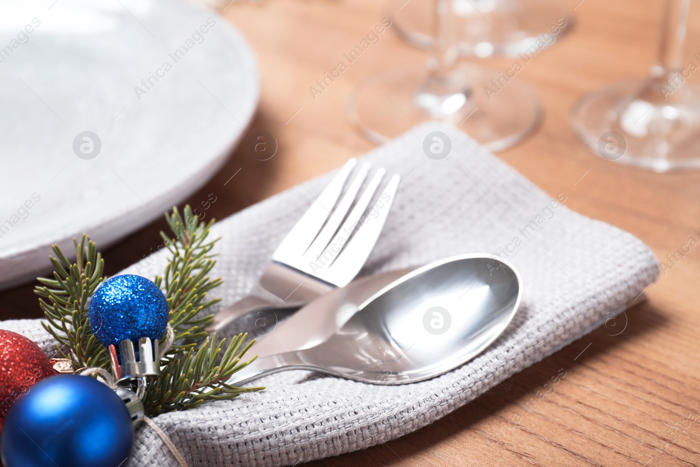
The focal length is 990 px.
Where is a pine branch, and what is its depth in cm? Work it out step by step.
Pixel: (185, 319)
Opposite edges: (51, 262), (261, 388)
Apparent size = sqrt((261 - 51)^2 + (388 - 262)^2) = 245 px
True size ≈ 6.7 cm
Distance from the camera = focal length * true size / apparent size = 990 * 6.7 / 245 = 27.1 cm
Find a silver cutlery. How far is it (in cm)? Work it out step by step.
Pixel: (412, 325)
Opposite edges: (232, 384), (521, 283)
Apparent size = sqrt((521 - 232)^2 + (384 - 283)^2) = 306 px
True size ≈ 8.7 cm
Distance from the camera = focal length * true size / apparent size = 990 * 8.7 / 306 = 28.1 cm
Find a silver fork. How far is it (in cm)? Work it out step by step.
Pixel: (323, 244)
Opposite edges: (212, 330), (397, 173)
Apparent size = sqrt((397 - 212)^2 + (330 - 173)^2) = 243 px
True size ≈ 7.5 cm
Distance from the camera = focal length * true size / apparent size = 990 * 7.5 / 243 = 30.6 cm
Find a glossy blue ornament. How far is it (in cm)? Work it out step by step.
Pixel: (128, 310)
Opposite edges: (87, 316), (167, 305)
Apparent size = sqrt((167 - 87)^2 + (316 - 305)^2) = 81 px
True size ≈ 2.1 cm
Distance from the camera = focal length * true size / apparent size = 990 * 2.1 / 81 = 25.7 cm
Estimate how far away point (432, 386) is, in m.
0.274
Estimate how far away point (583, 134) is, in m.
0.403
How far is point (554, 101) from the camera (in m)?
0.429
